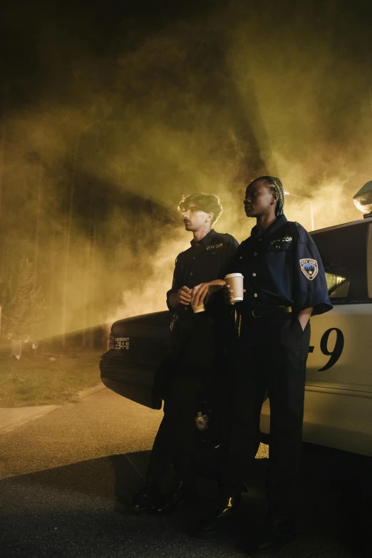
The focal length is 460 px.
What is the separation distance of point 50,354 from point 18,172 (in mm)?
9344

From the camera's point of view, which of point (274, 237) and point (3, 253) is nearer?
point (274, 237)

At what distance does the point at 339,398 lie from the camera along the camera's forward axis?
2.26 m

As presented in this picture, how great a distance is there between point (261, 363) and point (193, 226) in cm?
100

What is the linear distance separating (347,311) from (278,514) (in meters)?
1.04

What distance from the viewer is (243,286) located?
2338mm

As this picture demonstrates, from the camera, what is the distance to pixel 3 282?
18812 mm

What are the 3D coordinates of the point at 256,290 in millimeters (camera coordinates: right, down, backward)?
(361, 58, -2338)

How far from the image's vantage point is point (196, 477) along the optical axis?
3.28 m

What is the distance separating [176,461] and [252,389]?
2.44ft

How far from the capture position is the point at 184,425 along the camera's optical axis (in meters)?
2.66

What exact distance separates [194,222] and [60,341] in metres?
29.0

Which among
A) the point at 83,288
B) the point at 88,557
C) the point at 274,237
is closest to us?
the point at 88,557

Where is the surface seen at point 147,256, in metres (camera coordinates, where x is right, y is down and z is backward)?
(-2.64, -1.58, -31.80)

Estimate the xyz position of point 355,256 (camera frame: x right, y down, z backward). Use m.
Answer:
(0.98, -0.13, -2.66)

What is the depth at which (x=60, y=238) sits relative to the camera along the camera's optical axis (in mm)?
32031

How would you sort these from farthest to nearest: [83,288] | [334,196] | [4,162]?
[83,288]
[4,162]
[334,196]

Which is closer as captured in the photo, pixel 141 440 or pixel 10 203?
pixel 141 440

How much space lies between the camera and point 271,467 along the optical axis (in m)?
2.19

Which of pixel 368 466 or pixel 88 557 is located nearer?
pixel 88 557

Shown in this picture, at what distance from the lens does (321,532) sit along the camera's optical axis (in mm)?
2295

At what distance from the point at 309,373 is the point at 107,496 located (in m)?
1.44

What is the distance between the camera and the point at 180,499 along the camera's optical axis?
8.79 ft
